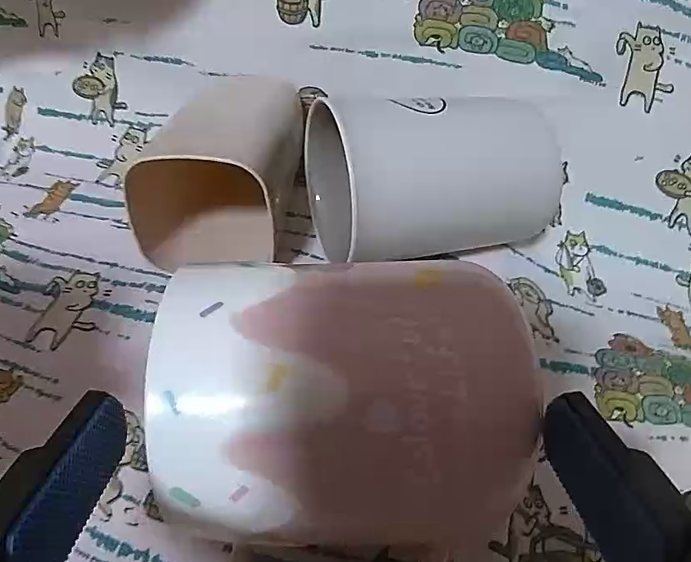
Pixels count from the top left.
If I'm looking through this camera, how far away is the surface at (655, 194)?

Approximately 26.3 cm.

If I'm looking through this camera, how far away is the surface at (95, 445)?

Approximately 9.2 cm.

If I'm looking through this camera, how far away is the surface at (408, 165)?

Approximately 20.0 cm.

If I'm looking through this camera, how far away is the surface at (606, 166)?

Approximately 26.6 cm.

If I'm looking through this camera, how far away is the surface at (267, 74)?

Approximately 27.9 cm.

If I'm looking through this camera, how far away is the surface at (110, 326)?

Approximately 21.5 cm.

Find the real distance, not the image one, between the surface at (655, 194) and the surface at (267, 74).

Approximately 24.7 cm.

